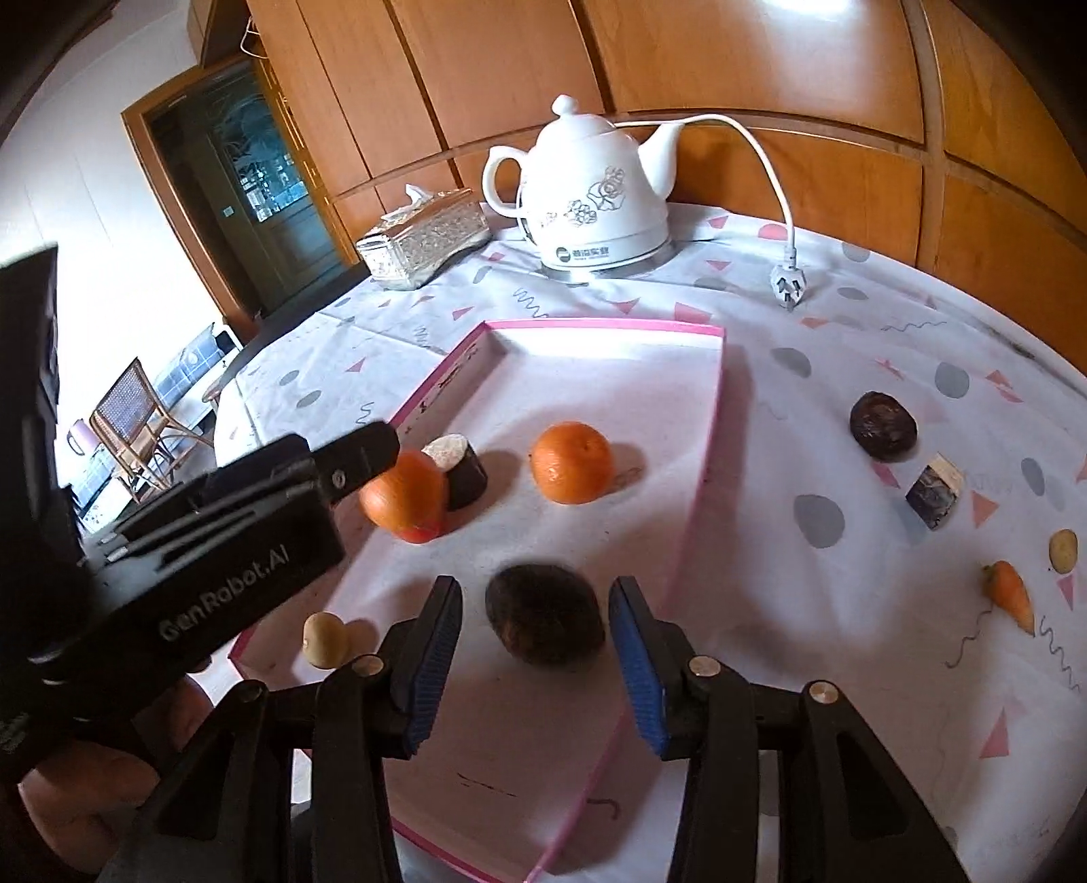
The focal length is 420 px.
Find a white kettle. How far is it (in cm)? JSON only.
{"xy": [592, 196], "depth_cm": 31.8}
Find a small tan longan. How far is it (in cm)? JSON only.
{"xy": [325, 638], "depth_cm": 16.9}
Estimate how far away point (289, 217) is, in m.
3.000
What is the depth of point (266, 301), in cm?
322.9
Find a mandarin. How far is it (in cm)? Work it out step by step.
Position in the image: (571, 462)
Edges: (558, 423), (587, 503)
Size in pixels = sqrt((587 - 558)^2 + (503 - 423)^2) = 85 px
Actual size: about 4.0 cm
Depth = focal length * actual size / size in pixels = 420 * 4.0 / 85 = 19.8 cm
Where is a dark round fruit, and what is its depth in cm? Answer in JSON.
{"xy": [884, 418], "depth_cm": 16.7}
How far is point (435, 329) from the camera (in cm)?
41.1
